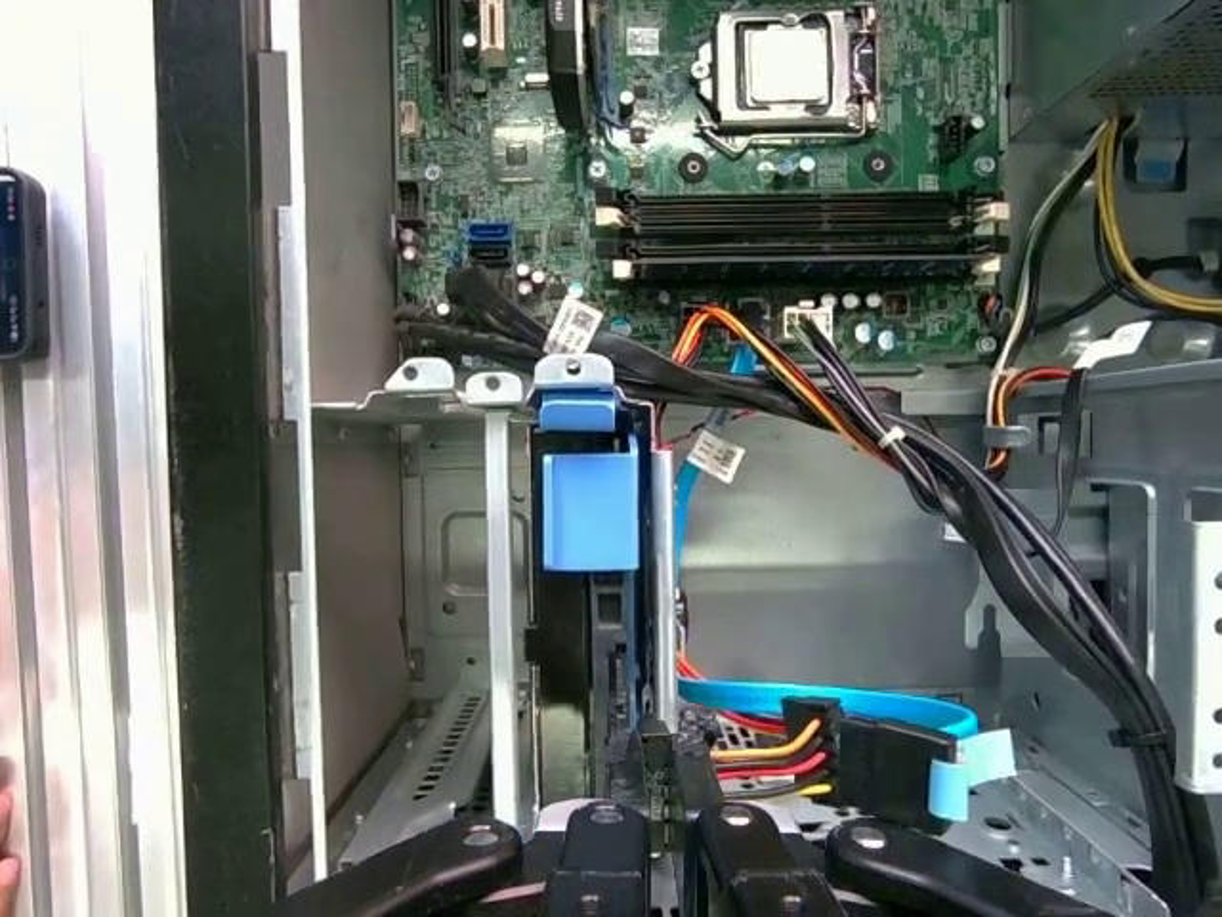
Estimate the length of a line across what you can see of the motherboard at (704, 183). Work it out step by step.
Actual size ≈ 24.4 cm
Edge pixels: (398, 183), (1001, 183)
Apparent size = 1001 - 398 = 603 px
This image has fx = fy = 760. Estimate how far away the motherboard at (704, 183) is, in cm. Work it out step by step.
Distance from the camera = focal length × actual size / apparent size = 760 × 24.4 / 603 = 30.8 cm
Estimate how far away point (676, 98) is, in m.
0.306
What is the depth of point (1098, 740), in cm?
25.6
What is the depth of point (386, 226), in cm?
29.3
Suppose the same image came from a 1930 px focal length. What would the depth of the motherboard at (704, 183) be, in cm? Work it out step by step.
Distance from the camera = focal length × actual size / apparent size = 1930 × 24.4 / 603 = 78.1 cm
